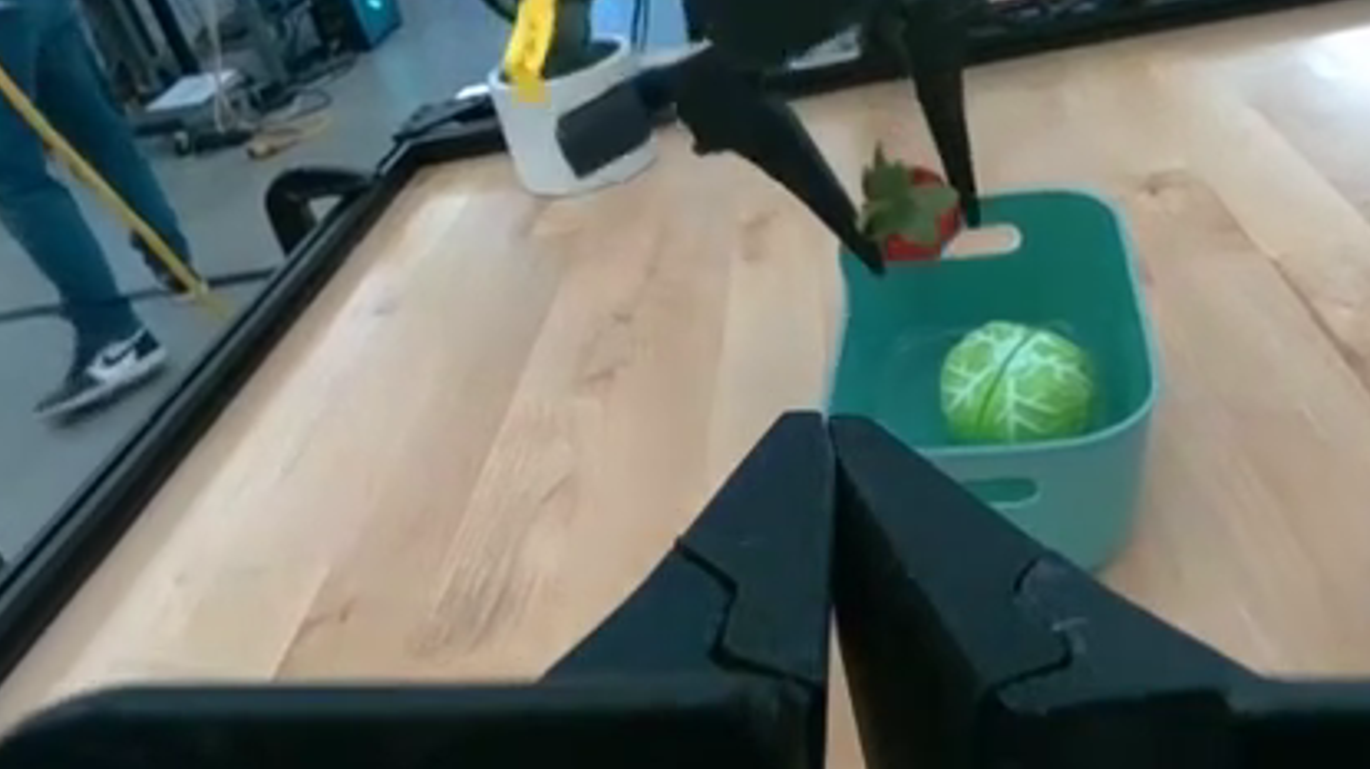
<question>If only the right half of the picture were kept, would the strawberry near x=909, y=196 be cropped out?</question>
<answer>No</answer>
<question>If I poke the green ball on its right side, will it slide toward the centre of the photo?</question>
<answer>Yes</answer>
